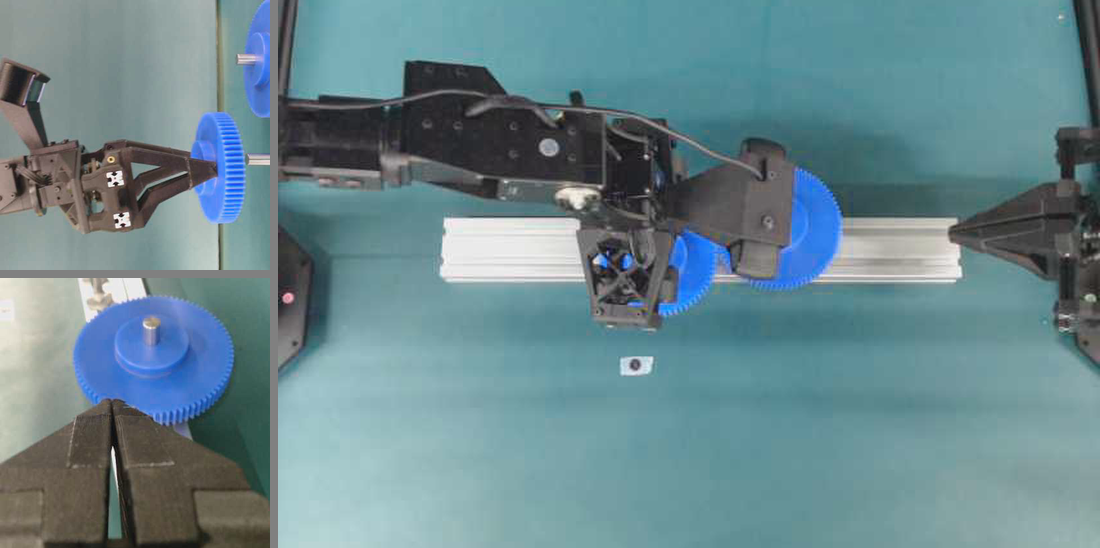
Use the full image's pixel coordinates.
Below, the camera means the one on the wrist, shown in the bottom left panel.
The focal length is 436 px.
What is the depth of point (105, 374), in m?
0.314
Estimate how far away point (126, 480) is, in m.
0.093
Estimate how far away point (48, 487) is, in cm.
8.3
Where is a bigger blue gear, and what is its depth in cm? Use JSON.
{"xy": [154, 359], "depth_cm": 30.4}
